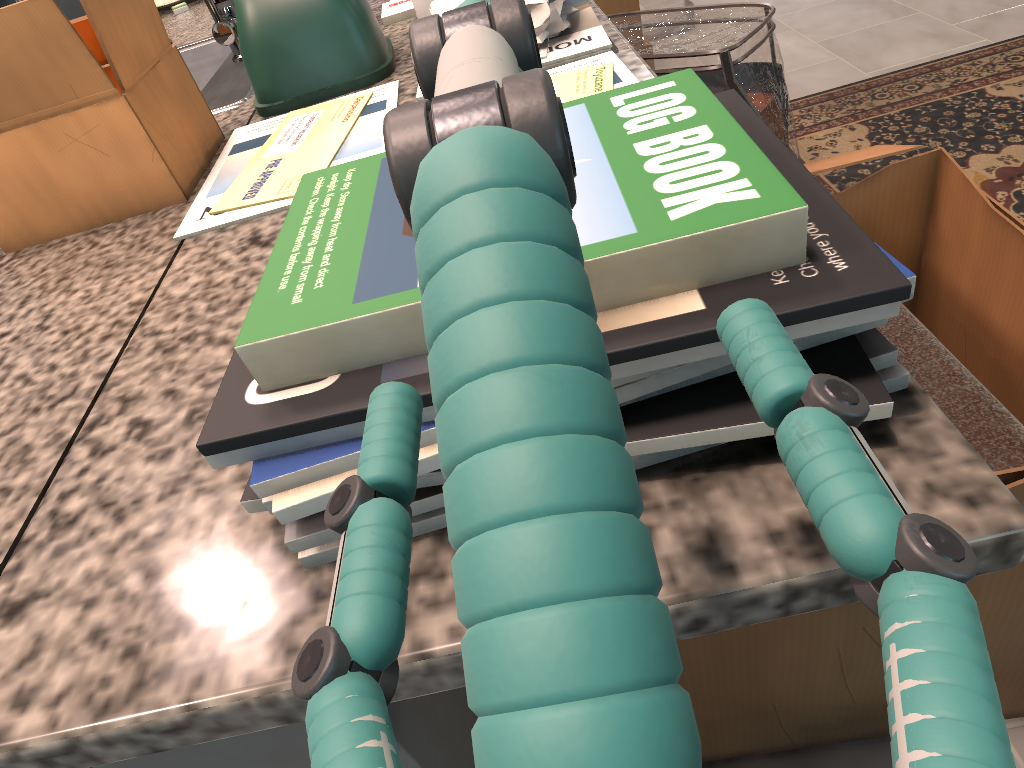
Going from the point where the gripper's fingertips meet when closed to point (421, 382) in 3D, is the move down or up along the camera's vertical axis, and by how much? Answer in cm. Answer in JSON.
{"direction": "down", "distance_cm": 2.3}

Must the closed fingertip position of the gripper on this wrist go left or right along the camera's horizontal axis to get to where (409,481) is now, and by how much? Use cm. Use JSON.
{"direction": "left", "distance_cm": 3.5}

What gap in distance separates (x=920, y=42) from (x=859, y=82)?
39.7 cm

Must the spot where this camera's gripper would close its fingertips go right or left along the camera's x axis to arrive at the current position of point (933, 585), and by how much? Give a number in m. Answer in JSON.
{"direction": "right", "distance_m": 0.066}

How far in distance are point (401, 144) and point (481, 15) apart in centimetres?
4.4

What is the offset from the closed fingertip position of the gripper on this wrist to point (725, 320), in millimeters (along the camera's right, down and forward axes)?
(50, 7, 12)

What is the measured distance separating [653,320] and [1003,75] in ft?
9.210

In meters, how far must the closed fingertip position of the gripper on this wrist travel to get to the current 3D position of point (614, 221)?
0.103

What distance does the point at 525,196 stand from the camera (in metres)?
0.061

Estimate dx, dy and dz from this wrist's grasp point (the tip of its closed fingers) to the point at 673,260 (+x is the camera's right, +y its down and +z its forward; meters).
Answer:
(0.051, -0.022, 0.078)

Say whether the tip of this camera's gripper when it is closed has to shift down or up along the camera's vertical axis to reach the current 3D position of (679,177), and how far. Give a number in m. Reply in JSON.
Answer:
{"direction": "up", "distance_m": 0.060}

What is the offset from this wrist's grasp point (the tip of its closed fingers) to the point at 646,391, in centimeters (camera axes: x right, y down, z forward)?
(4.5, 2.7, 9.9)

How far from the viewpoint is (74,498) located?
375 millimetres

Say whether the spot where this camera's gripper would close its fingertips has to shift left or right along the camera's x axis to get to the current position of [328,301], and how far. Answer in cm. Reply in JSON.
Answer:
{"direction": "left", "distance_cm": 8.2}

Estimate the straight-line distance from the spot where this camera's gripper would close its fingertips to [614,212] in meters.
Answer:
0.110

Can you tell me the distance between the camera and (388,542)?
15.8 centimetres

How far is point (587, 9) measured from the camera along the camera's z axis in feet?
2.590

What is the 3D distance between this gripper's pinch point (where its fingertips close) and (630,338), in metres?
0.084

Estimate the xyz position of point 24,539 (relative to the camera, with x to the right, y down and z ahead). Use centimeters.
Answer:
(-25.6, 8.2, 36.0)

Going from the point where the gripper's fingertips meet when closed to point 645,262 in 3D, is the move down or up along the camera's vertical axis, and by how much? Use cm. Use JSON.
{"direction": "up", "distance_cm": 2.1}
